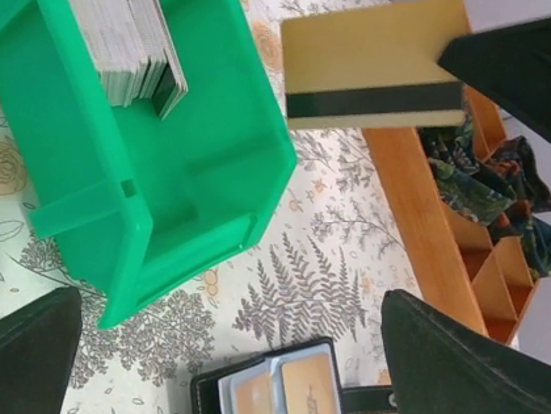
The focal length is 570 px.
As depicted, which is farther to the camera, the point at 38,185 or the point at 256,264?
the point at 256,264

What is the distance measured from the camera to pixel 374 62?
0.262 m

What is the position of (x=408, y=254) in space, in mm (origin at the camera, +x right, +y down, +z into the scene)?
(129, 46, 557)

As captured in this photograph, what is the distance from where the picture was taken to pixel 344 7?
1.865ft

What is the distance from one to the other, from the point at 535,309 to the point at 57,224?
71.9 cm

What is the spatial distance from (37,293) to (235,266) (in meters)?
0.139

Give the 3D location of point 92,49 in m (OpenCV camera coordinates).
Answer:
(-0.075, -0.064, 0.228)

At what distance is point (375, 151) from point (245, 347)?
0.835 ft

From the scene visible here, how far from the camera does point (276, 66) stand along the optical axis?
0.456 metres

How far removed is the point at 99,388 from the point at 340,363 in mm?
214

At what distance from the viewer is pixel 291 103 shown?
0.285 m

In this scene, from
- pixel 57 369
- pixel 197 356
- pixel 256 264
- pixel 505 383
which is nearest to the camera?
pixel 505 383

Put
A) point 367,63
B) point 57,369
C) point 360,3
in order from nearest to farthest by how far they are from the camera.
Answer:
1. point 57,369
2. point 367,63
3. point 360,3

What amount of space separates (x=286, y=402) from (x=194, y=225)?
129mm

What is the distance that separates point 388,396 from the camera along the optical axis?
0.424 m

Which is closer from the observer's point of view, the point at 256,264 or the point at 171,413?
the point at 171,413

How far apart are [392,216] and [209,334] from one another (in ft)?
0.886

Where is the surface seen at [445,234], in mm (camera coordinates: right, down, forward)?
(155, 26, 529)

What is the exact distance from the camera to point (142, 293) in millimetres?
264

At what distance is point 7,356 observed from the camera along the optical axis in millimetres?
99

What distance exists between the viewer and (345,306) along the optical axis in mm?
459

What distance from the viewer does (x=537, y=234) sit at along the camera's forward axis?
701 mm

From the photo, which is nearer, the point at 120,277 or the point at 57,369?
the point at 57,369
